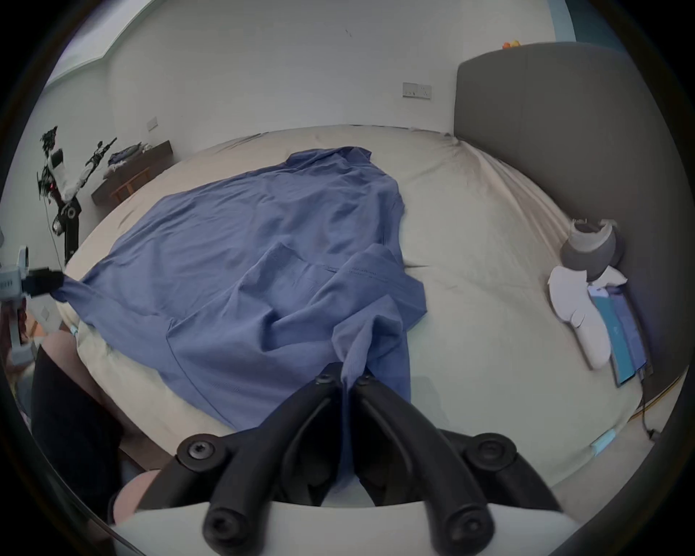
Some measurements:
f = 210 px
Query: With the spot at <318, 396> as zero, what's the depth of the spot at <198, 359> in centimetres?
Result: 7.5
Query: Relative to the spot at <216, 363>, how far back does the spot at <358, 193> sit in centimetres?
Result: 15.1
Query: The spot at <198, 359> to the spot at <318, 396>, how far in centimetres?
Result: 15.0
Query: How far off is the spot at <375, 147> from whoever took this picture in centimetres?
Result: 56.9
